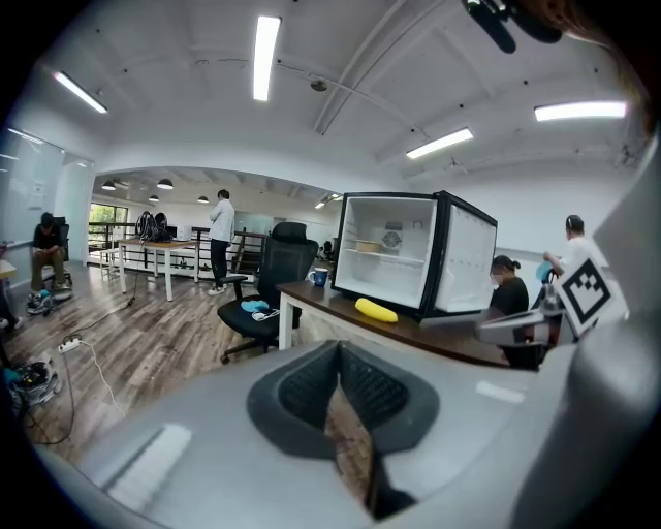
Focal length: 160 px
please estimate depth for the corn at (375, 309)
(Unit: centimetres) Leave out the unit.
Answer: 53.4
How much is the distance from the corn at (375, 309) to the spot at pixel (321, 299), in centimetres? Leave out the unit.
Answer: 23.8
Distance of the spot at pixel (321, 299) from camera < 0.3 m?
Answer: no
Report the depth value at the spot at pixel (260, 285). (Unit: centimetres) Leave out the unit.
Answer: 131.0
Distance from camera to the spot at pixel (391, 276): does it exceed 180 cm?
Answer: no
